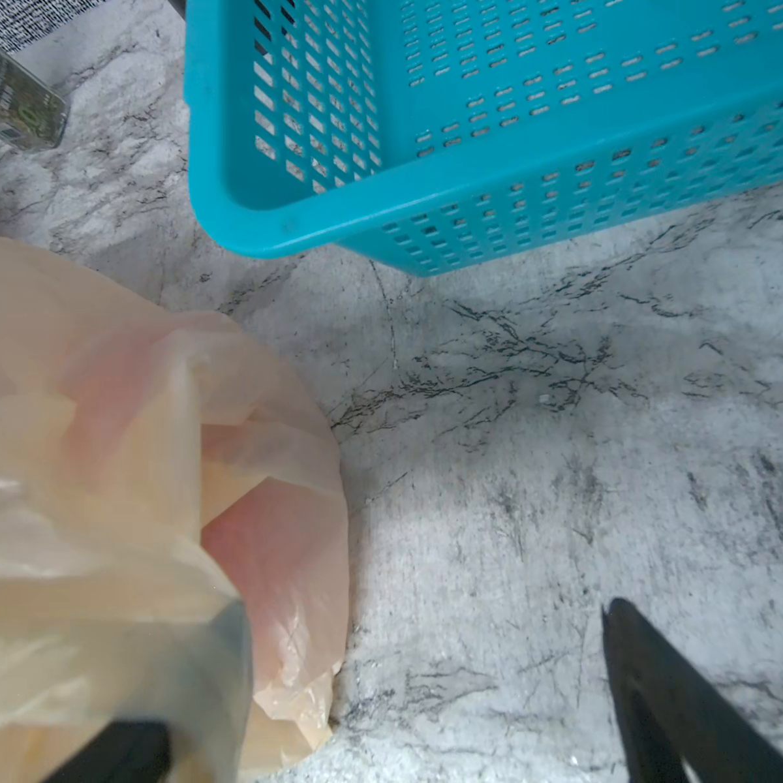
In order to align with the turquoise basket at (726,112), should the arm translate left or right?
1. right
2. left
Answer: 1.
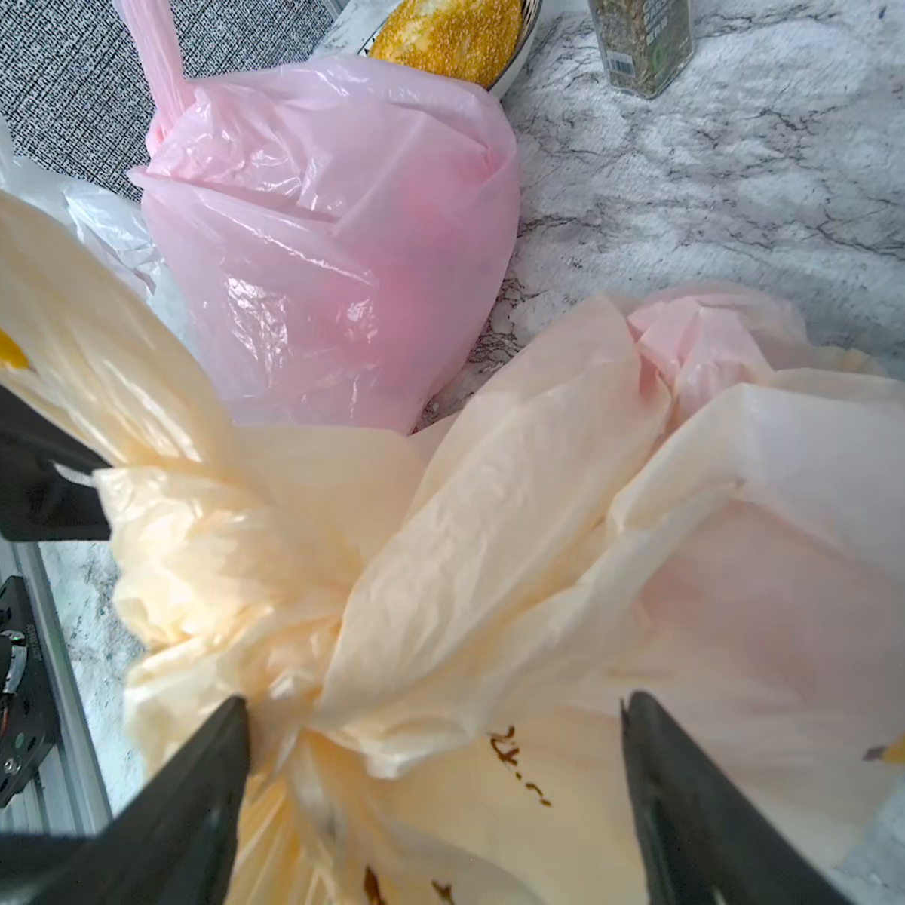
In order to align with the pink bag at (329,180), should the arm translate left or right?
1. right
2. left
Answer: 2.
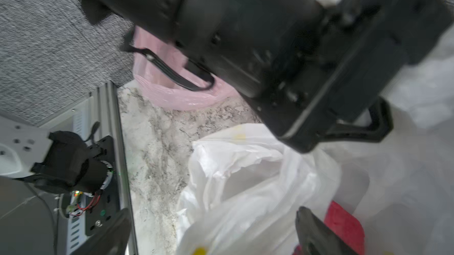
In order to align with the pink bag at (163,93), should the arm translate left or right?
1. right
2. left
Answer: 2.
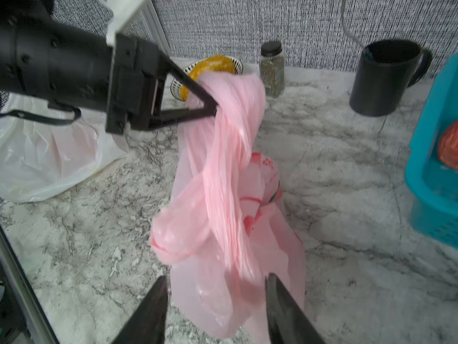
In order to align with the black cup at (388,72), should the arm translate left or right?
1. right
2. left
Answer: 1.
